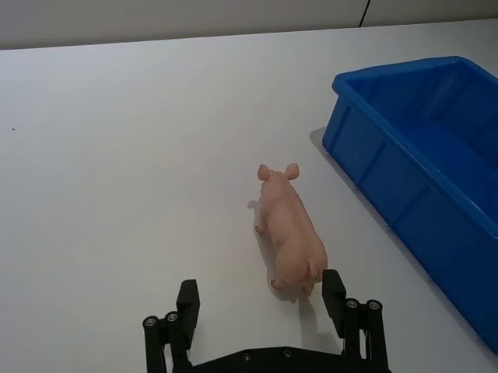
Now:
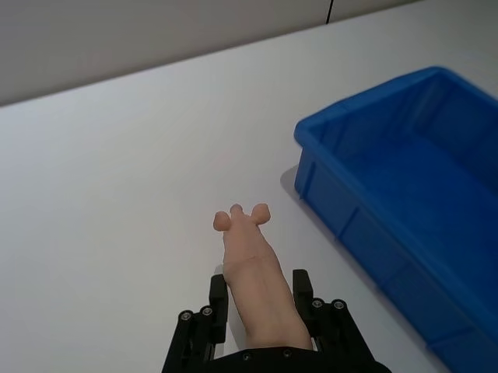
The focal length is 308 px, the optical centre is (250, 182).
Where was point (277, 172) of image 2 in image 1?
[307, 130]
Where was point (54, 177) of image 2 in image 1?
[113, 102]
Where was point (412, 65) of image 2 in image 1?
hidden
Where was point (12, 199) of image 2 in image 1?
[78, 112]
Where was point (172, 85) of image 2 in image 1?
[220, 51]
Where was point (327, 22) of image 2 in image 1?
[359, 25]
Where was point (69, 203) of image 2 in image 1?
[126, 123]
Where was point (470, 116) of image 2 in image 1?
[484, 102]
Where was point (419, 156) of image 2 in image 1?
[435, 137]
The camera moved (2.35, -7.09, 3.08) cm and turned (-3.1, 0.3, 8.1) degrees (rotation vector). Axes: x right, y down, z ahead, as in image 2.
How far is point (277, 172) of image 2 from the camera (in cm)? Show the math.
Match in image 1: (307, 130)
Lens distortion: small
Without the rotation = (307, 130) rotated by (3.1, -0.3, -8.1) degrees = (297, 105)
Parallax in y = 105 − 172 = -67 px
Pixels from centre = 105 − 182 = -77 px
Depth = (focal length × move down − pixels from centre × move ahead) / parallax = (308 × (-7.09) − (-77) × 3.08) / (-67) = (-2183.72 − (-237.16)) / (-67) = -1946.56 / (-67) = 29.1 cm
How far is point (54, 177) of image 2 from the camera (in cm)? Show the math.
Match in image 1: (113, 102)
Lens distortion: small
Without the rotation = (113, 102) rotated by (3.1, -0.3, -8.1) degrees = (98, 104)
Parallax in y = 104 − 177 = -73 px
Pixels from centre = 104 − 182 = -78 px
Depth = (focal length × move down − pixels from centre × move ahead) / parallax = (308 × (-7.09) − (-78) × 3.08) / (-73) = (-2183.72 − (-240.24)) / (-73) = -1943.48 / (-73) = 26.6 cm
